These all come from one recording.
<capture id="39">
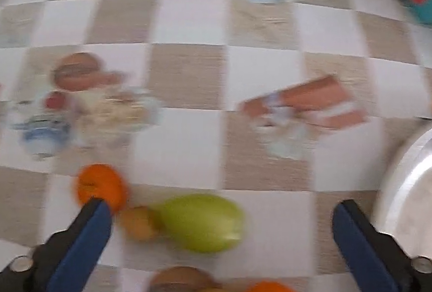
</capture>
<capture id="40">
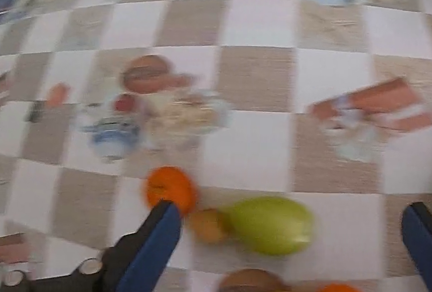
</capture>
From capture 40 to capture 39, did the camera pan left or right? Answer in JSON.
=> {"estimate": "right"}
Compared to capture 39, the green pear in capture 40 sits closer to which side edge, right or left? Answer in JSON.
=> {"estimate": "right"}
